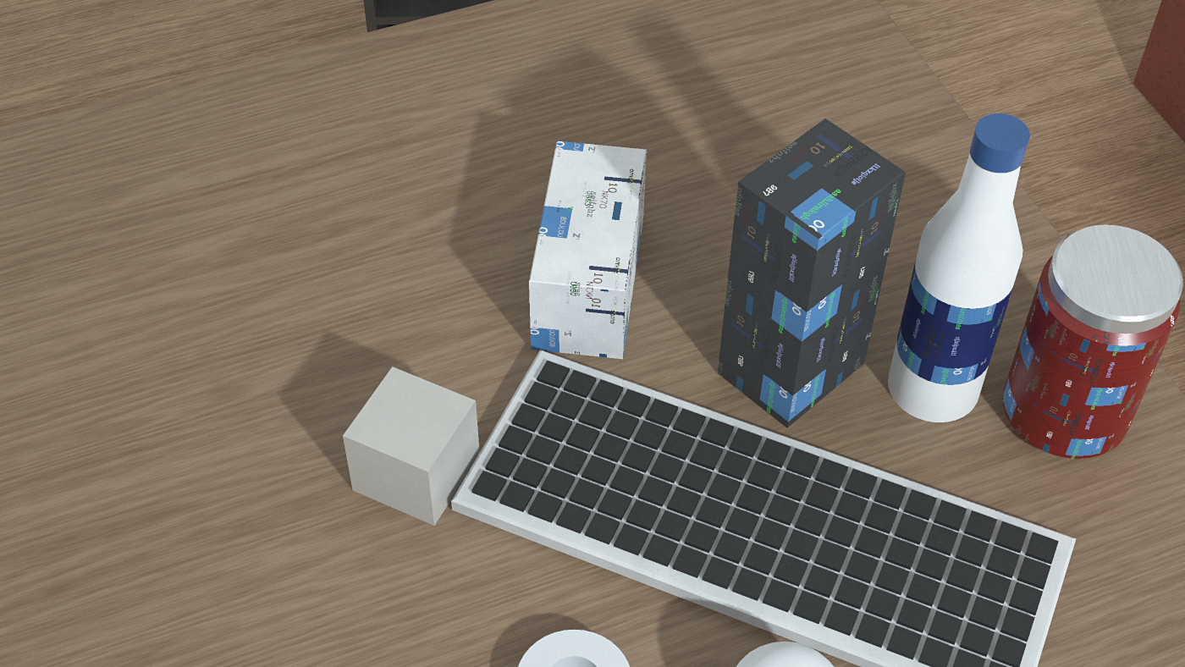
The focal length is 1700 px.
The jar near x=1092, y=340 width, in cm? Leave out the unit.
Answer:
8.0
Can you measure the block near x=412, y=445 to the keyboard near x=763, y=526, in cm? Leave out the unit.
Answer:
21.7
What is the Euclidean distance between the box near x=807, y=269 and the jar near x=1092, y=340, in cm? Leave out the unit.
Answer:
17.2
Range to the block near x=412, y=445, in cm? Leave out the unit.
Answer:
101.2
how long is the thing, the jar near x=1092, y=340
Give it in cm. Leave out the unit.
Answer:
15.3
